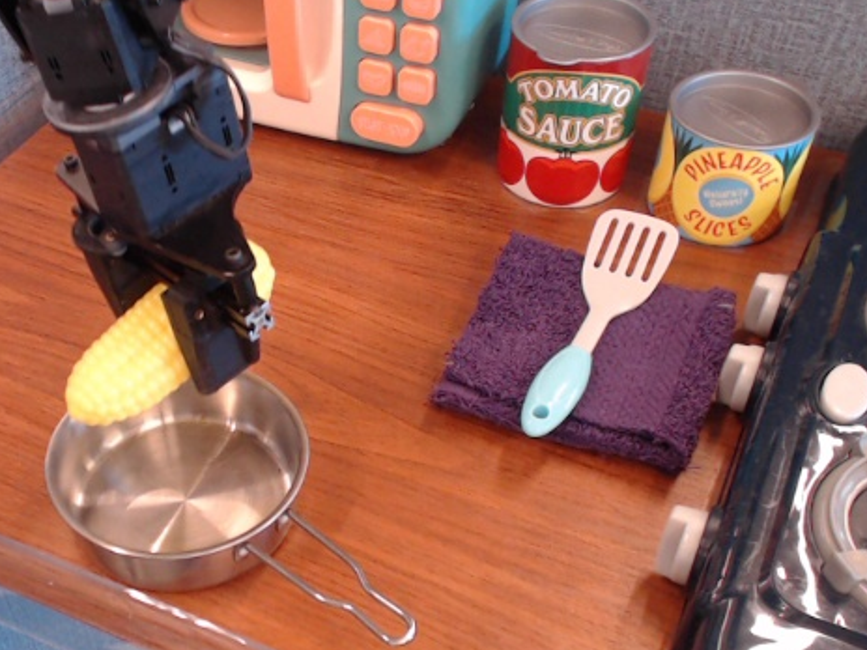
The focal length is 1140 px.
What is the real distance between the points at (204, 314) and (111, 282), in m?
0.054
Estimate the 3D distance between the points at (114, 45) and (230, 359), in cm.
11.9
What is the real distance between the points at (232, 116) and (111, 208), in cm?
4.9
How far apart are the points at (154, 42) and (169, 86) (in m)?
0.014
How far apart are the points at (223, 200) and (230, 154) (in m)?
0.016
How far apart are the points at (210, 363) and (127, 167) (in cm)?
7.3
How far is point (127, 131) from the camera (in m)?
0.338
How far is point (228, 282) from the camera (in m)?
0.367
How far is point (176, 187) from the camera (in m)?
0.361
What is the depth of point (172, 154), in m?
0.354
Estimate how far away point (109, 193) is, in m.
0.362
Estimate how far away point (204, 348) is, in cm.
37.6
